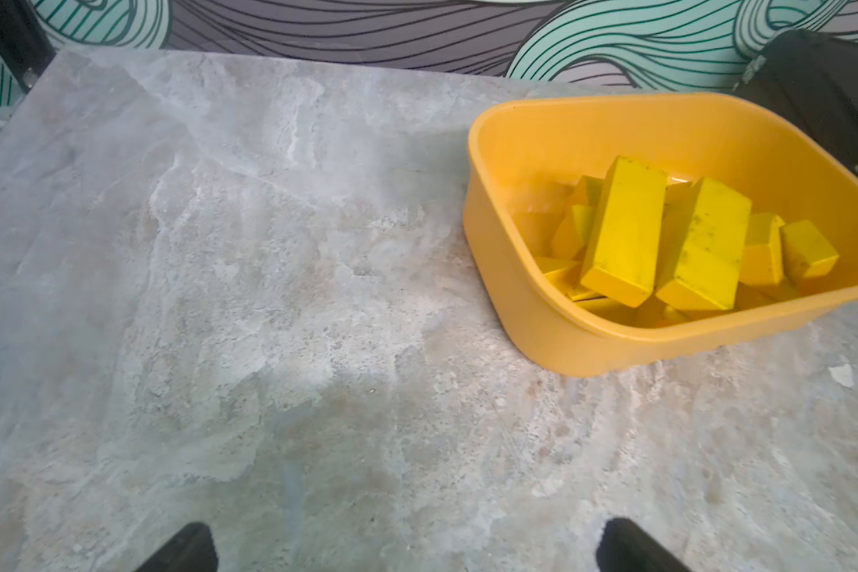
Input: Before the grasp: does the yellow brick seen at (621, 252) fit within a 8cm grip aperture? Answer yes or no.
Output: yes
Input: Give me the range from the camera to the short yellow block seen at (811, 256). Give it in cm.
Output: about 21.8cm
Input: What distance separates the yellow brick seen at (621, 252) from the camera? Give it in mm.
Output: about 188mm
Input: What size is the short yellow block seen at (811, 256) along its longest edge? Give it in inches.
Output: about 1.3in
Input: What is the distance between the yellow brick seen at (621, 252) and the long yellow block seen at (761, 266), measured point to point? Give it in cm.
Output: about 10.2cm
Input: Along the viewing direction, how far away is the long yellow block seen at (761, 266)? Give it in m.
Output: about 0.221m
